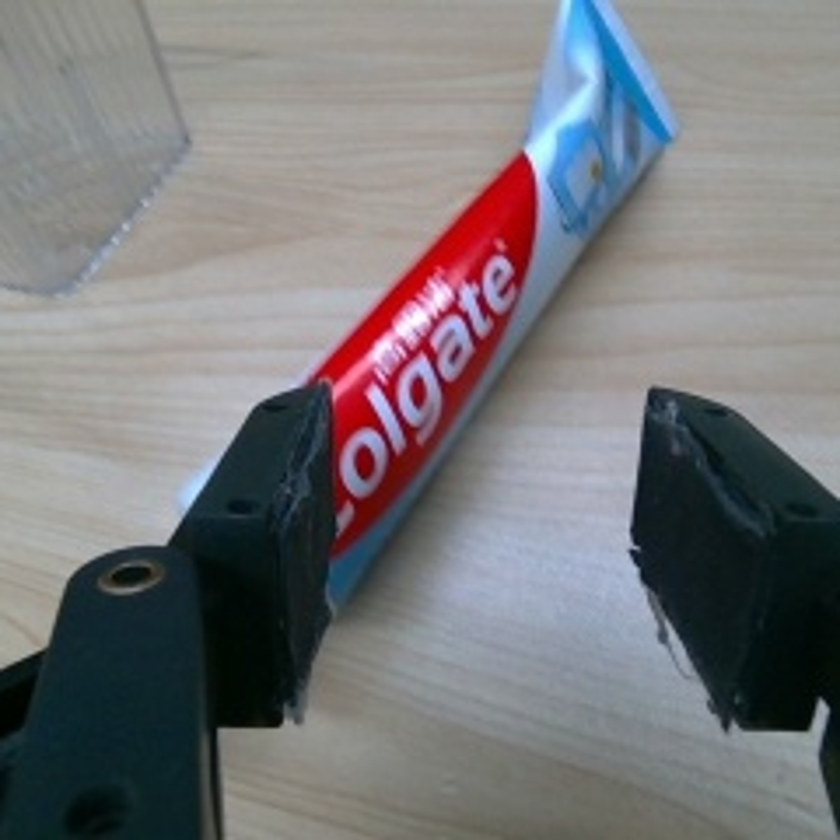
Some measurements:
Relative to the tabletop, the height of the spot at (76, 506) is 0.0 cm.
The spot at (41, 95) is 4.9 cm above the tabletop.
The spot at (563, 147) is 4.2 cm above the tabletop.
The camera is 15.1 cm above the tabletop.
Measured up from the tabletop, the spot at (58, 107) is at 4.3 cm.
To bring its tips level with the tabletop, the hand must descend 5.4 cm.
